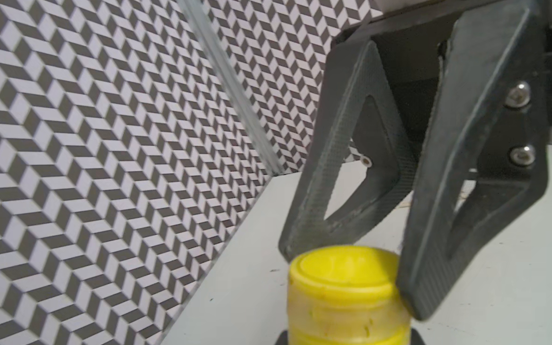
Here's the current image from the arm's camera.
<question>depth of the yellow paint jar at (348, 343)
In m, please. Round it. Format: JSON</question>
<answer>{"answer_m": 0.07}</answer>
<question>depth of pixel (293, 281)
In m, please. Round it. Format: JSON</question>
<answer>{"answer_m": 0.08}</answer>
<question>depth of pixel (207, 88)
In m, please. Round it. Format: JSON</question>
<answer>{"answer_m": 0.75}</answer>
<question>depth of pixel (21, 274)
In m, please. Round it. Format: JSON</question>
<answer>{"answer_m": 0.46}</answer>
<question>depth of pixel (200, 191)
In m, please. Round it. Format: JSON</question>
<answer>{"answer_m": 0.70}</answer>
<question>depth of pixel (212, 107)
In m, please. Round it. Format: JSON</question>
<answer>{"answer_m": 0.76}</answer>
